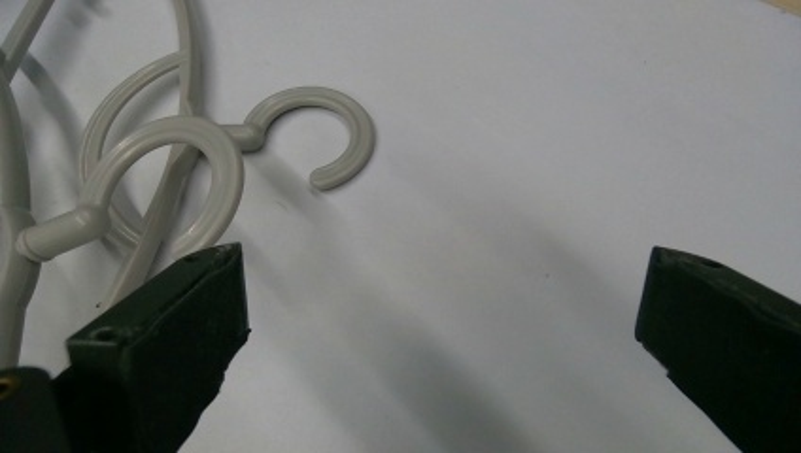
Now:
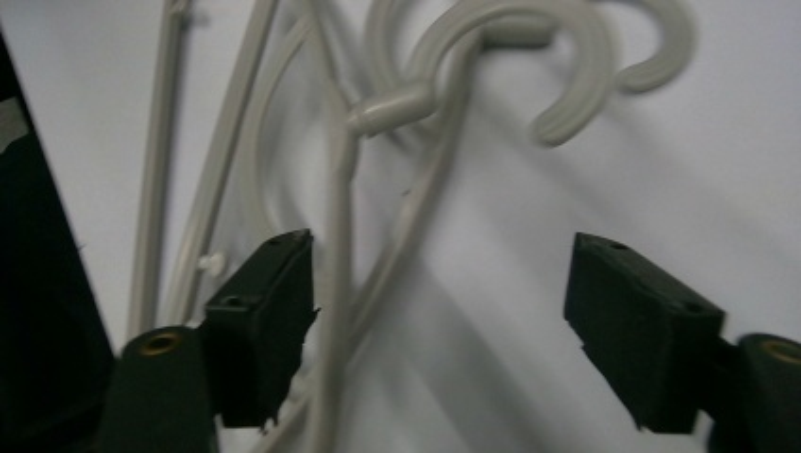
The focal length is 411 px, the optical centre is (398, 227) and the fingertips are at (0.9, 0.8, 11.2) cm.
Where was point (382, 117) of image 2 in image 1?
[43, 245]
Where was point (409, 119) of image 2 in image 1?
[75, 243]
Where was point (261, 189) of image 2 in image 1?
out of view
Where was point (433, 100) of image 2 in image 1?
[108, 221]
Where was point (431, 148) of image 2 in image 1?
[130, 254]
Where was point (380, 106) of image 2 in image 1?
[42, 235]
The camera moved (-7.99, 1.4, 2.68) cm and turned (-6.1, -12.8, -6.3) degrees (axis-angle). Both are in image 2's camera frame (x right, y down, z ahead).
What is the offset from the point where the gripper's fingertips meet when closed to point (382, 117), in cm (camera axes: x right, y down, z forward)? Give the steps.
Same point in image 1: (43, 245)
Lens distortion: small
With the camera's turn undone = (43, 245) rotated by (6.1, 12.8, 6.3) degrees = (180, 173)
Shift in x = 180 − 382 = -202 px
Pixels from centre = 180 − 398 = -218 px
Depth = (focal length × move right − pixels from centre × move ahead) / shift = (411 × (-7.99) − (-218) × 2.68) / (-202) = (-3283.89 − (-584.24)) / (-202) = -2699.65 / (-202) = 13.4 cm
Right of the camera = (x − centre x) × depth / focal length = (382 − 398) × 13.4 / 411 = -0.5 cm
Down from the camera = (y − centre y) × depth / focal length = (117 − 227) × 13.4 / 411 = -3.6 cm
From the fingertips = (right, down, depth) − fingertips = (-0.5, -3.6, 13.4) − (0.9, 0.8, 11.2) = (-1.4, -4.4, 2.2) cm
Would closing now pinch that exact spot? no
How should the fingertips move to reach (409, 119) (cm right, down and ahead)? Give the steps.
Same point in image 1: (75, 243)
Lens distortion: small
With the camera's turn undone = (75, 243) rotated by (6.1, 12.8, 6.3) degrees = (204, 173)
Shift in x = 204 − 409 = -205 px
Pixels from centre = 204 − 398 = -194 px
Depth = (focal length × move right − pixels from centre × move ahead) / shift = (411 × (-7.99) − (-194) × 2.68) / (-205) = (-3283.89 − (-519.92)) / (-205) = -2763.97 / (-205) = 13.5 cm
Right of the camera = (x − centre x) × depth / focal length = (409 − 398) × 13.5 / 411 = 0.4 cm
Down from the camera = (y − centre y) × depth / focal length = (119 − 227) × 13.5 / 411 = -3.5 cm
From the fingertips = (right, down, depth) − fingertips = (0.4, -3.5, 13.5) − (0.9, 0.8, 11.2) = (-0.5, -4.3, 2.3) cm
Would closing now pinch that exact spot? no
